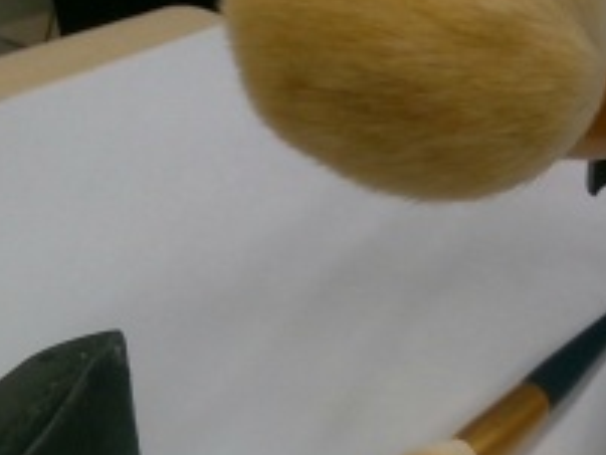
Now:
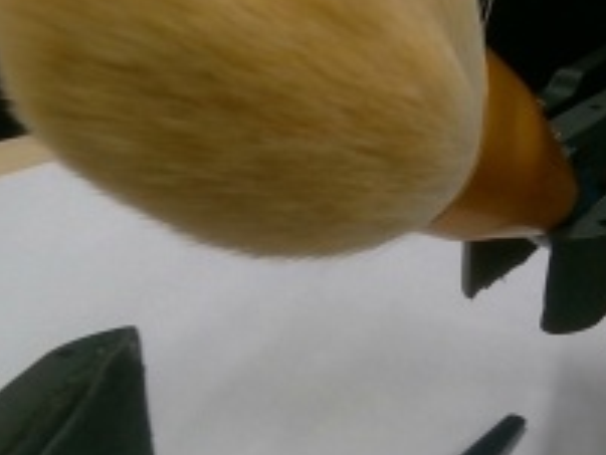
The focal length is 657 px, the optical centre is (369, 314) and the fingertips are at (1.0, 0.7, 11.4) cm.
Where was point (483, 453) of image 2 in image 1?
[596, 337]
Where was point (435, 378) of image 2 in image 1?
[550, 261]
